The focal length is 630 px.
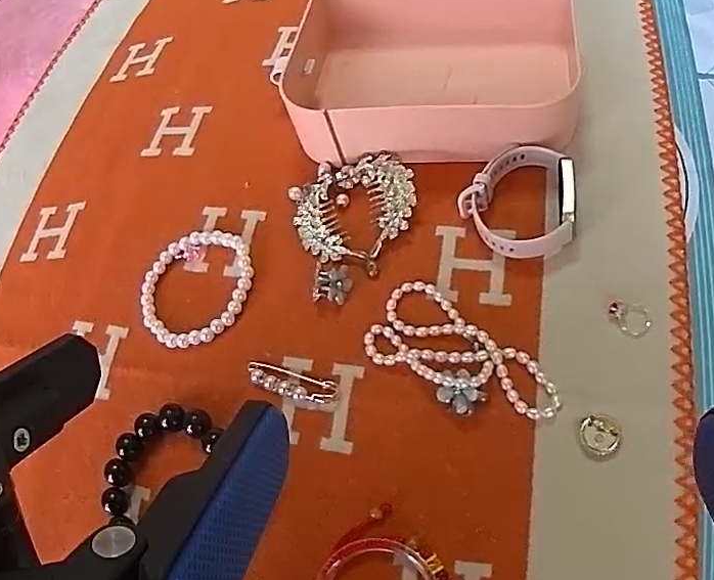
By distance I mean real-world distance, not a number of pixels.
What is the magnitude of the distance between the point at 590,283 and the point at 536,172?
8.0cm

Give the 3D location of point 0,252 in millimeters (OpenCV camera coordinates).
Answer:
(-276, -24, 425)

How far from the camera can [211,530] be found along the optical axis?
84 mm

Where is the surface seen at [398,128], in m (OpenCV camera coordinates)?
(0.022, -0.091, 0.346)

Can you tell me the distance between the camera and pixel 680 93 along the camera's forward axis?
1.175 feet

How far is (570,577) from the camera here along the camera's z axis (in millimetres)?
244

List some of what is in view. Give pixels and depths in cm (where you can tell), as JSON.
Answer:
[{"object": "gold charm", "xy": [599, 438], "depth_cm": 27.0}, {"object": "empty pink box", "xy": [441, 63], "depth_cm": 40.7}, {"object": "pearl necklace", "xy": [457, 354]}, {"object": "small ring", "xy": [629, 316]}, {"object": "white watch", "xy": [522, 202], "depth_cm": 34.2}]

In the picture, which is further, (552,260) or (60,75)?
(60,75)

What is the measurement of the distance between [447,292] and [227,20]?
0.327 m

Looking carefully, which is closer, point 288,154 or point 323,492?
point 323,492

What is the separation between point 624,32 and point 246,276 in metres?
0.307

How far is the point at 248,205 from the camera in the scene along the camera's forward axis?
38.6 cm

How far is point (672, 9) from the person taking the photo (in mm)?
398

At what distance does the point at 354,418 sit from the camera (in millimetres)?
305

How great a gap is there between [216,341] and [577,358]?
0.193 m

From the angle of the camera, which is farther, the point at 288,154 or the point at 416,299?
the point at 288,154

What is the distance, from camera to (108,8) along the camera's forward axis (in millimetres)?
562

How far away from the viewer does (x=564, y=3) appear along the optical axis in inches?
14.65
